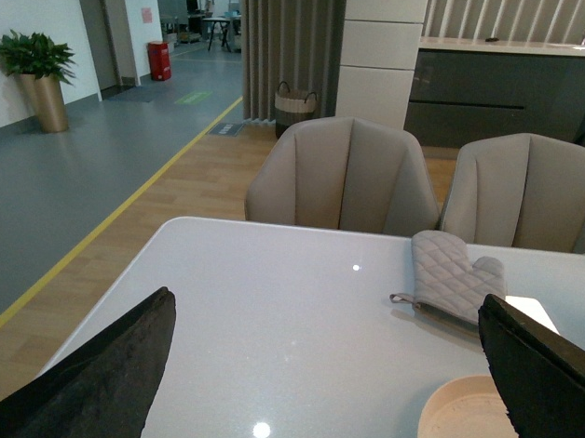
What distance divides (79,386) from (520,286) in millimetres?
738

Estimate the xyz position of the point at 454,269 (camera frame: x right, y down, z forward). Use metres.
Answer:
(0.279, 0.087, 0.638)

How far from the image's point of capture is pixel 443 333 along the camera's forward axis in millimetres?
545

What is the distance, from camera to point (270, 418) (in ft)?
1.390

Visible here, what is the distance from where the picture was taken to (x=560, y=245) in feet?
2.817

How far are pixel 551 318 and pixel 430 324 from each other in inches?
7.84

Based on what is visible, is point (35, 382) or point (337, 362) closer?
point (35, 382)

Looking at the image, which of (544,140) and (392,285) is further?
(544,140)

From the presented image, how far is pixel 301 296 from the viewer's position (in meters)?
0.618

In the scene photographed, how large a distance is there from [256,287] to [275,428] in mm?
254

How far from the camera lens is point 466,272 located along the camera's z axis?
63.1 cm

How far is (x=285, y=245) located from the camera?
2.516 feet

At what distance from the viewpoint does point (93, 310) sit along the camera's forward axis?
0.572m

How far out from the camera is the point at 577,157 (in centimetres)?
81.0

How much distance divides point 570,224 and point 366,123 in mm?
518

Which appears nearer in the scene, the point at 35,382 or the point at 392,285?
the point at 35,382

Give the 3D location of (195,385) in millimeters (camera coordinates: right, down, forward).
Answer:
(-122, 209, 460)

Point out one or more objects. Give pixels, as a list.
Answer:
- potted plant (35, 67)
- woven basket (293, 99)
